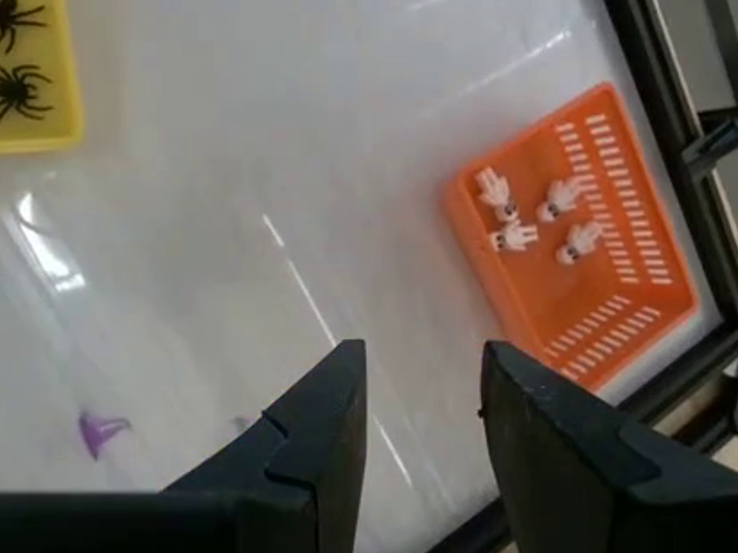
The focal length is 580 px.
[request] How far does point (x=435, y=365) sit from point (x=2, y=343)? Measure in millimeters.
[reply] Around 234 millimeters
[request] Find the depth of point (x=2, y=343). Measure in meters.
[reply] Around 0.285 meters
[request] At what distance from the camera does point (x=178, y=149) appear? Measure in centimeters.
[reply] Around 30.2 centimeters
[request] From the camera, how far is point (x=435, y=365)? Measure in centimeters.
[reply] Around 36.3 centimeters
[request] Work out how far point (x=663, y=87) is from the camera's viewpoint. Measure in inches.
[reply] Around 15.0 inches
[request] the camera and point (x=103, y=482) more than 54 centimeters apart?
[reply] No
